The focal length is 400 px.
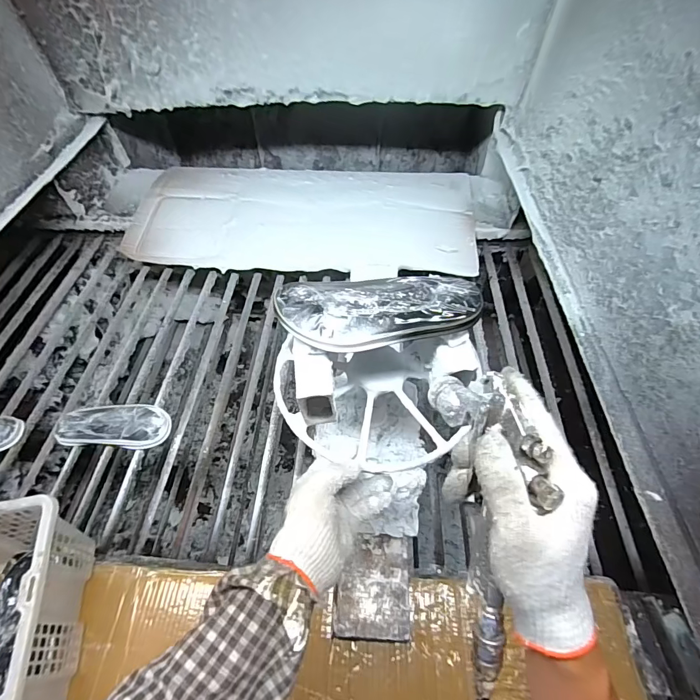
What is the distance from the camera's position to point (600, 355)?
27.20 inches

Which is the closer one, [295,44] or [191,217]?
[295,44]

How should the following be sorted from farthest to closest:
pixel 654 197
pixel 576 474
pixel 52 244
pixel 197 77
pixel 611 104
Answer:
pixel 52 244 > pixel 197 77 > pixel 611 104 > pixel 654 197 > pixel 576 474

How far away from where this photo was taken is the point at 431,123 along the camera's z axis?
61.05 inches

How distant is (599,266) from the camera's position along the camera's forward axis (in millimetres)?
706

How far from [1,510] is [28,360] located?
0.556m

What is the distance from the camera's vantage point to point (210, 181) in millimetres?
1267

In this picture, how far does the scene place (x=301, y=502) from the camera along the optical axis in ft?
1.306

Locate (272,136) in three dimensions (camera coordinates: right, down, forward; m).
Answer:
(-0.319, -0.882, 1.638)

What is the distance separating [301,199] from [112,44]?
0.600m

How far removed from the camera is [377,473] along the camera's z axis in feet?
1.556

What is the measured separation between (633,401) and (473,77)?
904mm

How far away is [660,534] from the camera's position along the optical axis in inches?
20.46

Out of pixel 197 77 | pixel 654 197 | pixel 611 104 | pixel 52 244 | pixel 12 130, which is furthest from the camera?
pixel 52 244

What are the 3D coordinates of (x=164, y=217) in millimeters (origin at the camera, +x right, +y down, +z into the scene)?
(-538, -384, 1152)

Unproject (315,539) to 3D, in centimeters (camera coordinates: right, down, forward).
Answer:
(-3.3, 17.9, 37.6)

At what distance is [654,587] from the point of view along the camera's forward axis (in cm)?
61.1

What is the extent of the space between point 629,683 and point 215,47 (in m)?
1.509

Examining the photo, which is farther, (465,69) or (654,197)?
(465,69)

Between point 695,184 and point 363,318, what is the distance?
469 mm

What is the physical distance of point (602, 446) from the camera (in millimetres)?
764

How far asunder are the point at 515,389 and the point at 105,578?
0.687 meters

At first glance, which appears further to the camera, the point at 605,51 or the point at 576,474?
the point at 605,51
